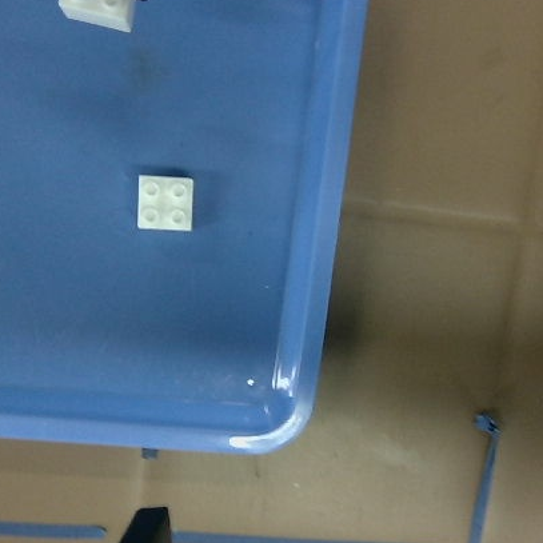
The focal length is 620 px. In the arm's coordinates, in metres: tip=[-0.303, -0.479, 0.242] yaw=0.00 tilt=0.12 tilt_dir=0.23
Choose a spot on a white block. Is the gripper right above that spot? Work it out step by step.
White block: pixel (164, 195)
Spot straight below the gripper: (293, 352)
Error right in the image ≈ -0.075 m
Error up in the image ≈ 0.099 m
Image right, in the arm's axes = (cos(yaw), sin(yaw)) = (cos(0.00), sin(0.00)) = (1.000, 0.000)
Image up, in the arm's axes = (-sin(yaw), cos(yaw)) = (0.000, 1.000)
Move = error right * image right + error up * image up = -0.075 * (1.000, 0.000) + 0.099 * (0.000, 1.000) = (-0.075, 0.099) m
Goal = tip + move = (-0.303, -0.479) + (-0.075, 0.099) = (-0.378, -0.380) m
Distance to move = sqrt((-0.075)^2 + 0.099^2) = 0.124 m
Lined up (within 0.02 m)? 0.124 >= 0.02, so no
